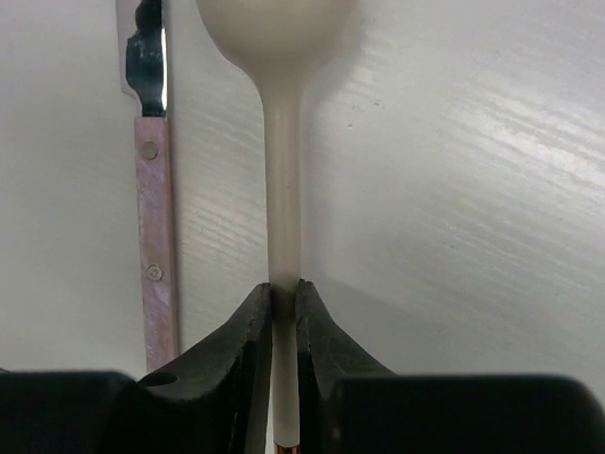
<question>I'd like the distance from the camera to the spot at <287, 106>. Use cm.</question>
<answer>13.6 centimetres</answer>
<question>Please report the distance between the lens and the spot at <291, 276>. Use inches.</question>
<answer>5.7 inches</answer>
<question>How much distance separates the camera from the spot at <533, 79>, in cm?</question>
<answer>15.0 centimetres</answer>
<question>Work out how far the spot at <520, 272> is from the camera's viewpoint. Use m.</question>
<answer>0.161 metres</answer>
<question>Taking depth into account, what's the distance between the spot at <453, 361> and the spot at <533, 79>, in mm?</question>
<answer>104 millimetres</answer>
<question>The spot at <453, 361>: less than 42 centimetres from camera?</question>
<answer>yes</answer>
